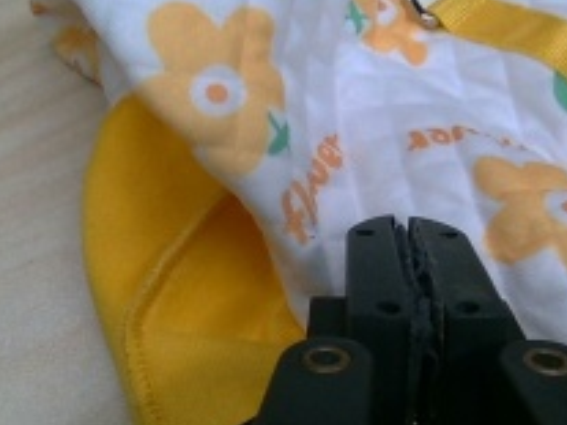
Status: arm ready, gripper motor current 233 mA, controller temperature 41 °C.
Estimate how far from the lens the surface at column 236, row 319 is. (in millimeters)
Answer: Its depth is about 103 mm.
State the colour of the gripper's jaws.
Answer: The gripper's jaws are black.
Find the real distance, not the image one, between the surface at column 236, row 319 and the yellow strap located at column 530, row 39. (in millimeters)
Answer: It comes to 100 mm.
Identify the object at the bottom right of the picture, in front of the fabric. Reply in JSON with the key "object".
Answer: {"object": "robot gripper"}
Range to the yellow strap located at column 530, row 39? (in millimeters)
Answer: Looks like 142 mm.
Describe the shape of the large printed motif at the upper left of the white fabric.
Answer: It is shaped like a flower with rounded petals around a round centre.
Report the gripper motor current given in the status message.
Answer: 233 mA
How far away does the surface at column 135, row 20 sit from the point where this was shot? (in millimeters)
Answer: Roughly 92 mm from the viewpoint.
